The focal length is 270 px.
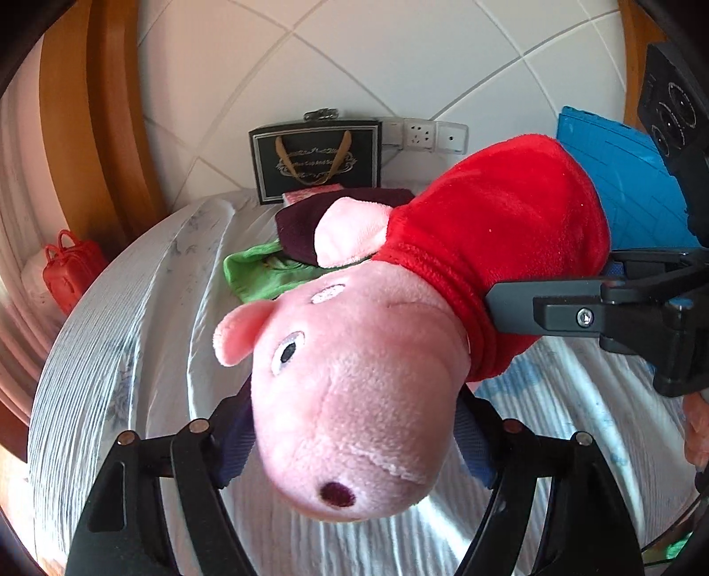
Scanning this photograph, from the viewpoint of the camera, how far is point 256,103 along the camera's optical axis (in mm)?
506

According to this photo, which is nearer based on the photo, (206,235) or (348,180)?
(206,235)

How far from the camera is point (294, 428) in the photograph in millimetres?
64

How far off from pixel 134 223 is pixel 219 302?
610mm

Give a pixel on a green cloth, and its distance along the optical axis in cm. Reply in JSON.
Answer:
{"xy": [262, 270], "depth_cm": 35.3}

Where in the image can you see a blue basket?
(621,186)

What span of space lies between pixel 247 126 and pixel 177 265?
15.89 inches

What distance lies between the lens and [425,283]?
0.096 meters

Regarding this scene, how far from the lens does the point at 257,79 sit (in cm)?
46.4

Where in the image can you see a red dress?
[509,221]

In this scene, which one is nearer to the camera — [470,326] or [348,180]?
[470,326]

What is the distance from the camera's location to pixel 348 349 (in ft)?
0.244

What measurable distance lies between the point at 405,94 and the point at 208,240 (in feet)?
1.814

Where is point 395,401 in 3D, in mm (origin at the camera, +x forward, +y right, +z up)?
(66, 11, -26)

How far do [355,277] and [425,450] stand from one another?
63mm

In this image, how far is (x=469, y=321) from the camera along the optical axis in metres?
0.091

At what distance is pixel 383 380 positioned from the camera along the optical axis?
69 millimetres

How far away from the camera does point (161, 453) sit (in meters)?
0.061

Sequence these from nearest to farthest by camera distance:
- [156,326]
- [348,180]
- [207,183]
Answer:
[156,326] < [348,180] < [207,183]

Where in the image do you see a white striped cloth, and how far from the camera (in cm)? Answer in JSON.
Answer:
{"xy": [133, 355], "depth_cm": 25.4}

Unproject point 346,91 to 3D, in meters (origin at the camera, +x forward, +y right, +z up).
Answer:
(0.503, -0.014, 0.488)
